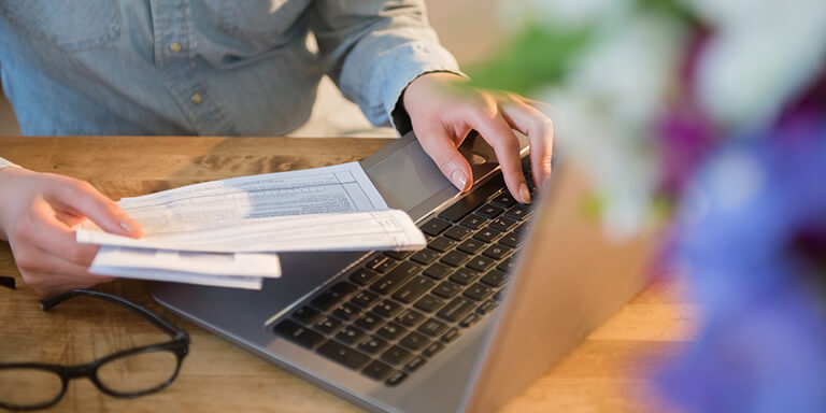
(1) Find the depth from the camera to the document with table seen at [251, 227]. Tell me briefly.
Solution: It's roughly 846 mm from the lens.
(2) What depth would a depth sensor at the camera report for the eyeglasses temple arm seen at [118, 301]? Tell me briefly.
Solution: About 849 mm.
